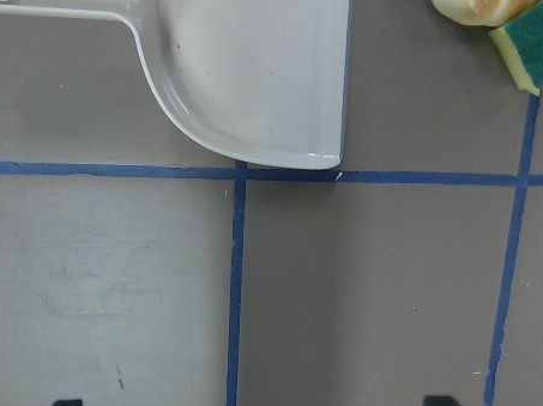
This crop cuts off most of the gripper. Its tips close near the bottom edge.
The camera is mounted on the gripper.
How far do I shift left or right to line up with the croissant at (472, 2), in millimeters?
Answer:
right 178 mm
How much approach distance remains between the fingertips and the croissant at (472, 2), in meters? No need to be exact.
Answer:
roughly 0.31 m
